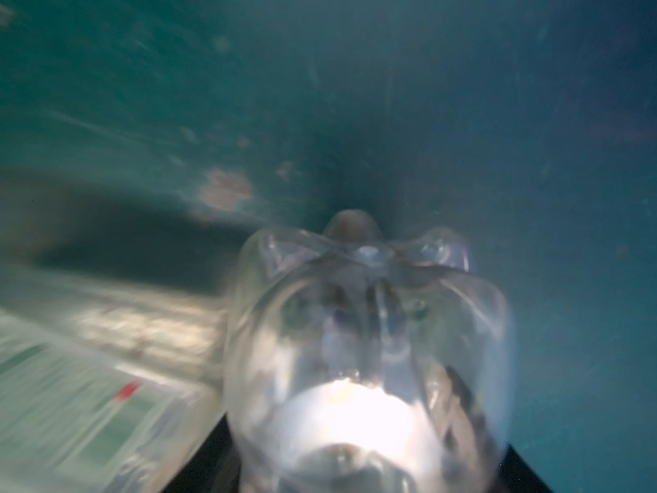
In camera coordinates, the point at x=117, y=425 has a depth of 8 centimetres.
The point at x=195, y=58 appears at a camera distance of 8 centimetres.
From the viewpoint of this photo, the point at x=632, y=87 is 9 centimetres away.
